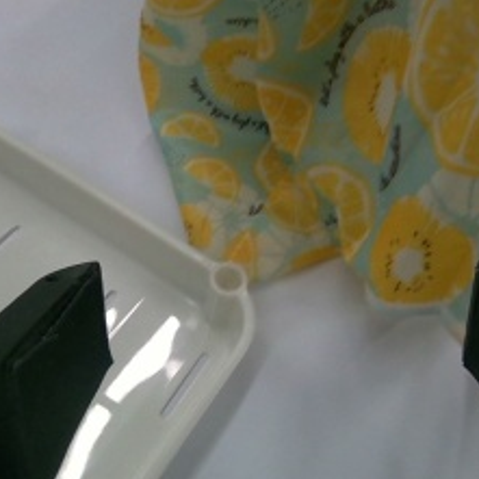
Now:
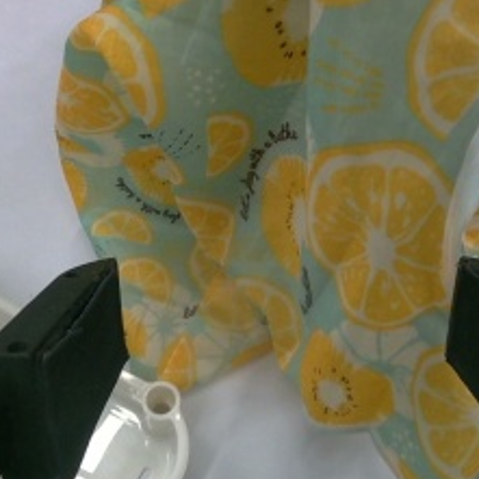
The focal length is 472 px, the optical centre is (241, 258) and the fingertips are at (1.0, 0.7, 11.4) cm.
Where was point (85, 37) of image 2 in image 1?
out of view
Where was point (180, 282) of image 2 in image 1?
[247, 183]
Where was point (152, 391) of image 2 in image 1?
[220, 270]
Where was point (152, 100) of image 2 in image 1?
out of view
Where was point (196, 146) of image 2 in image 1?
[297, 3]
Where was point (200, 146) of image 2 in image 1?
[301, 4]
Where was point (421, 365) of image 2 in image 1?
out of view
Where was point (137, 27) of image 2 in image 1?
out of view
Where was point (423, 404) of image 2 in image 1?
out of view
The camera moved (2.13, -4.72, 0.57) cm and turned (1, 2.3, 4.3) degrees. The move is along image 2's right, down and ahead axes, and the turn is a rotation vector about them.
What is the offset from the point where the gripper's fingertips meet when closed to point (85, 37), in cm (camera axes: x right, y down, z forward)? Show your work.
Same point in image 1: out of view, so can't triangulate
Depth ≈ 15.8 cm
Right of the camera = (x − centre x) × depth / focal length = (85 − 241) × 15.8 / 472 = -5.2 cm
Down from the camera = (y − centre y) × depth / focal length = (37 − 258) × 15.8 / 472 = -7.4 cm
From the fingertips = (right, down, depth) − fingertips = (-5.2, -7.4, 15.8) − (1.0, 0.7, 11.4) = (-6.2, -8.1, 4.4) cm
Is that point where the fingertips would close? no
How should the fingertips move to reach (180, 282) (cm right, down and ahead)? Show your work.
Same point in image 1: (247, 183)
Lens distortion: small
Without the rotation = (247, 183) rotated by (-1, -2.3, -4.3) degrees = (223, 192)
Disparity in y = 192 − 282 = -90 px
Pixels from centre = 192 − 258 = -66 px
Depth = (focal length × move down − pixels from centre × move ahead) / disparity = (472 × (-4.72) − (-66) × 0.57) / (-90) = (-2227.84 − (-37.62)) / (-90) = -2190.22 / (-90) = 24.3 cm
Right of the camera = (x − centre x) × depth / focal length = (180 − 241) × 24.3 / 472 = -3.1 cm
Down from the camera = (y − centre y) × depth / focal length = (282 − 258) × 24.3 / 472 = 1.2 cm
From the fingertips = (right, down, depth) − fingertips = (-3.1, 1.2, 24.3) − (1.0, 0.7, 11.4) = (-4.1, 0.5, 12.9) cm
Is that point where the fingertips would close? no
